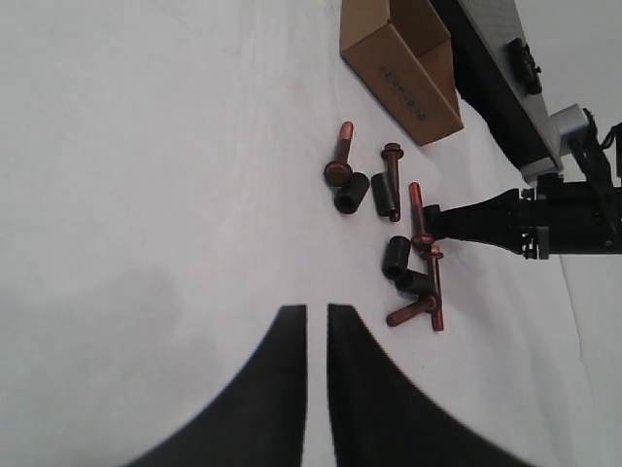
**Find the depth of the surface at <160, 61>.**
242 millimeters from the camera.

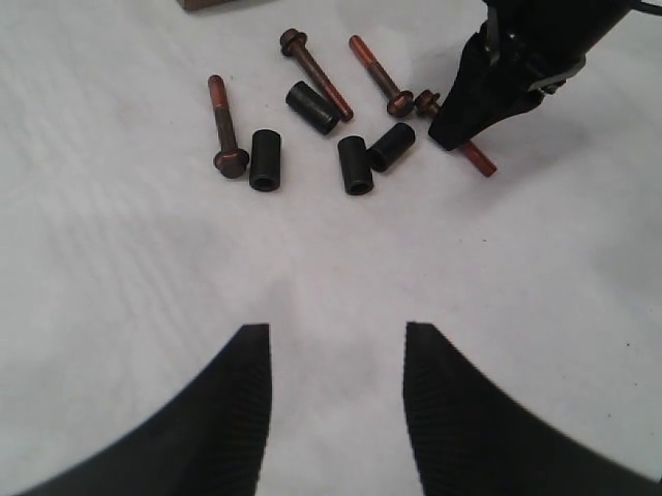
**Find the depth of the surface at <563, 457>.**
66 millimeters from the camera.

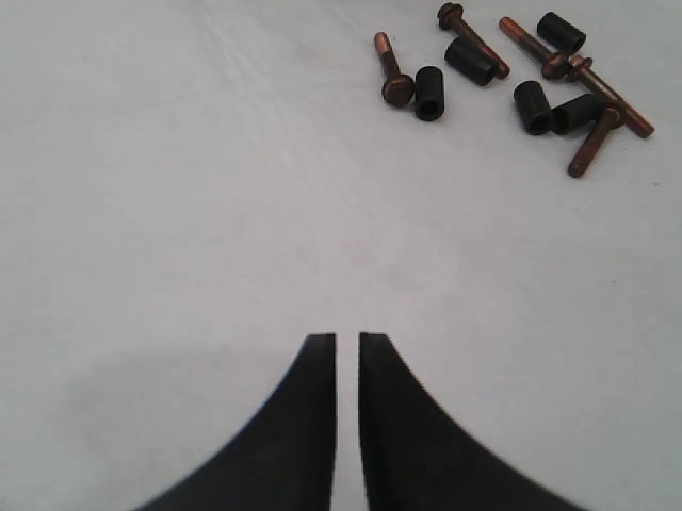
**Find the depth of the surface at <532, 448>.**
194 millimeters from the camera.

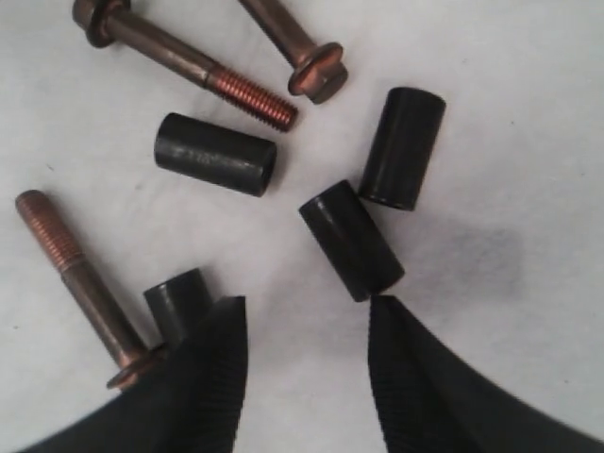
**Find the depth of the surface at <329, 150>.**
146 millimeters from the camera.

